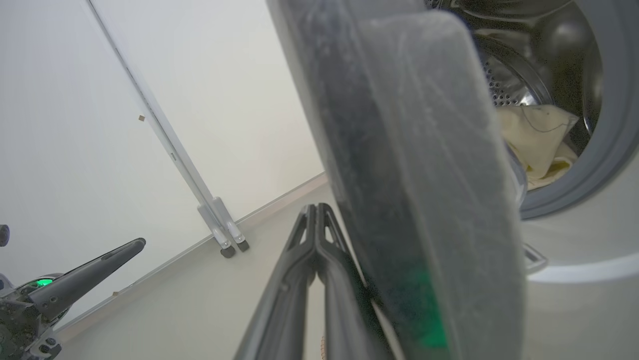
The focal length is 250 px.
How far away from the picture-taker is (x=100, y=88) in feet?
2.819

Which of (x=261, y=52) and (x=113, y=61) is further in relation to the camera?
(x=261, y=52)

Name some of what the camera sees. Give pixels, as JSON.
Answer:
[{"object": "drum", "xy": [504, 87]}, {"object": "clothes", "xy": [534, 143]}]

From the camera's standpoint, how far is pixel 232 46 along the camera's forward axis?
3.303ft

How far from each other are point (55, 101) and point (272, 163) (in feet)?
2.505

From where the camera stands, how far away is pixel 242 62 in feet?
3.400

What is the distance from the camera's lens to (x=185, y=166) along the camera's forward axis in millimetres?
1038

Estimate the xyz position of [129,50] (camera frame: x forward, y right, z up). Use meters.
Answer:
(0.872, -0.690, 0.541)

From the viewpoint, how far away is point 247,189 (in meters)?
1.029

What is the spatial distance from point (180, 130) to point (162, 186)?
246 millimetres

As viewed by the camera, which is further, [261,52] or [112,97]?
[261,52]

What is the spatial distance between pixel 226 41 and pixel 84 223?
0.916 m

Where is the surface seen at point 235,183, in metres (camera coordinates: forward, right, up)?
(1.039, -0.349, 0.064)

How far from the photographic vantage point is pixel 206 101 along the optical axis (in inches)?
40.13

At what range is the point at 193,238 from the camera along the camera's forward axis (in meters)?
1.102

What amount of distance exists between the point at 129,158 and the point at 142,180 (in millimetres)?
96

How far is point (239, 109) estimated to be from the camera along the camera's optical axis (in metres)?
1.078
